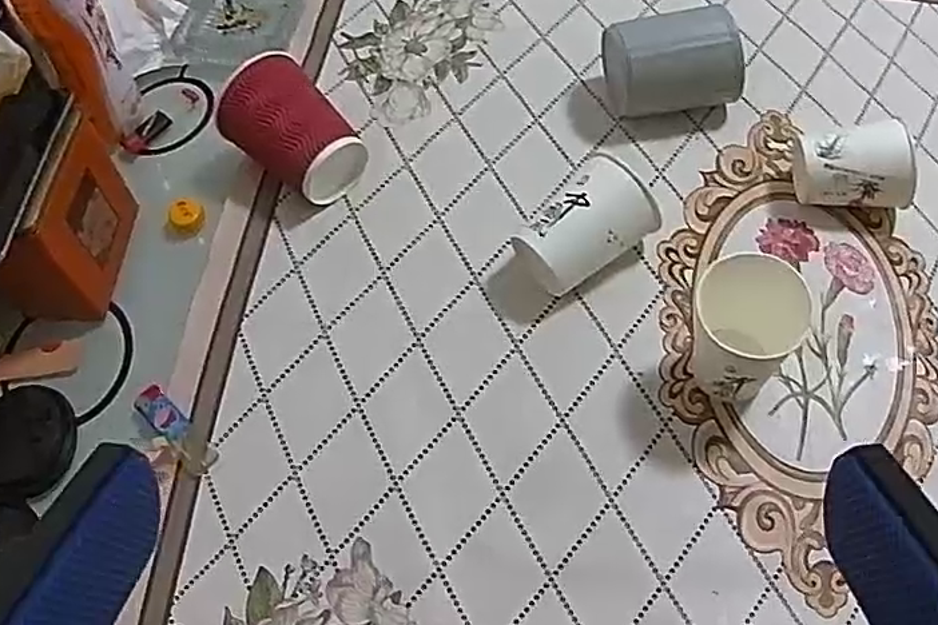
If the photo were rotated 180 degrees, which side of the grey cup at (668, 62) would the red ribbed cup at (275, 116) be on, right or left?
right
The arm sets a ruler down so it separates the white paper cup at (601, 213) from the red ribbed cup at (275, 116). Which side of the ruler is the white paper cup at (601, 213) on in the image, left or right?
right
